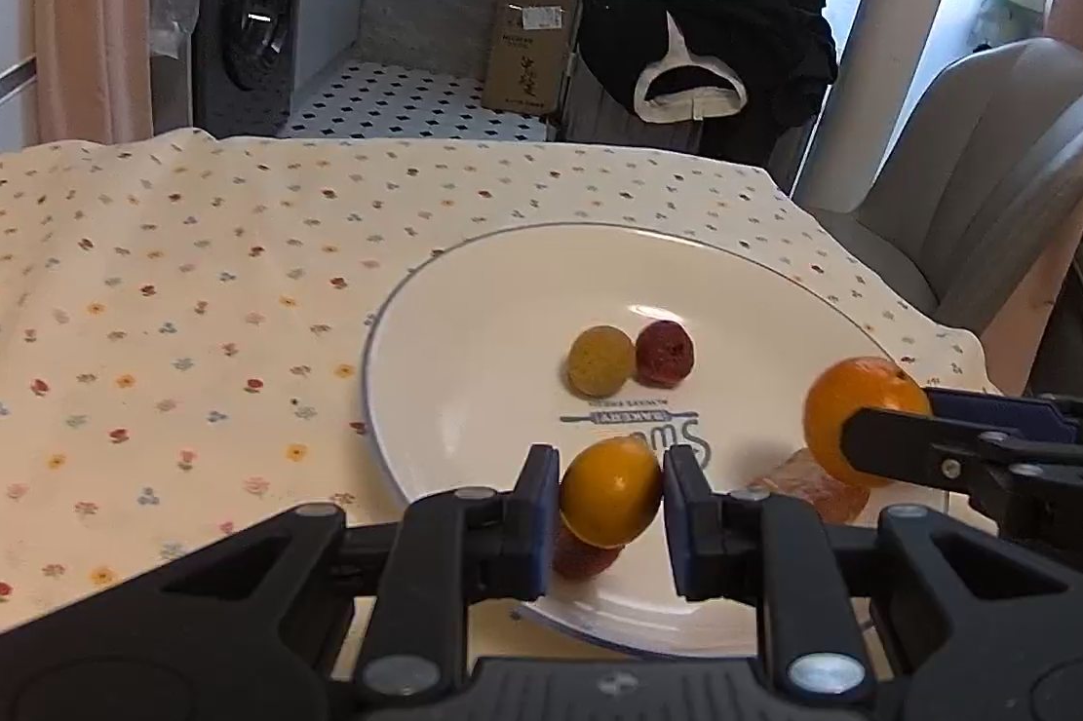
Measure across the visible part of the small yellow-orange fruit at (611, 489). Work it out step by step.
True size ≈ 2.2 cm
Edges: (611, 438), (611, 550)
Apparent size = 550 - 438 = 112 px
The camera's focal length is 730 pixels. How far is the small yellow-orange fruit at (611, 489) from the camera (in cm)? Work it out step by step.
Depth = focal length × true size / apparent size = 730 × 2.2 / 112 = 14.3 cm
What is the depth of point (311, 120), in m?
2.09
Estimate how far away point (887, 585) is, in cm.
8.7
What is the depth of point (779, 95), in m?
1.12
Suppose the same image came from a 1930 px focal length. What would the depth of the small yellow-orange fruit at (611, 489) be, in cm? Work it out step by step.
Depth = focal length × true size / apparent size = 1930 × 2.2 / 112 = 37.9 cm
